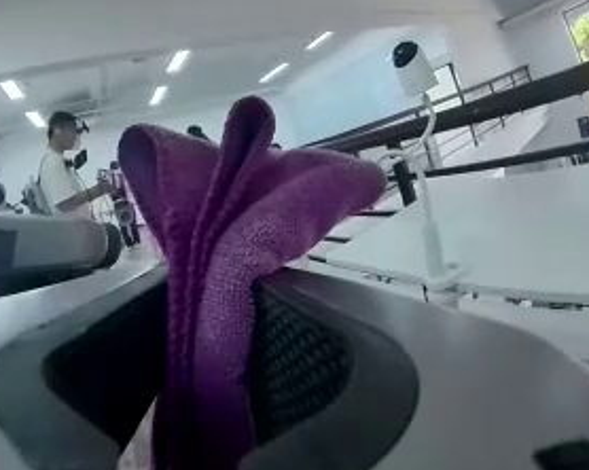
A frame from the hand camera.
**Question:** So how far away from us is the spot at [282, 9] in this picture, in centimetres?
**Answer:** 296.9 cm.

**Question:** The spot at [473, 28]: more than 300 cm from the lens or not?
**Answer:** Yes.

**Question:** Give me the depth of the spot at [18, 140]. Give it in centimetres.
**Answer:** 559.5 cm.

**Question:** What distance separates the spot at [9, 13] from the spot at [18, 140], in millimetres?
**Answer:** 5927 mm.

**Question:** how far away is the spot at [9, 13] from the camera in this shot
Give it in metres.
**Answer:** 1.459 m.

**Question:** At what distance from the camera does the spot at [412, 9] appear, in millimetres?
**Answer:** 4286 mm.

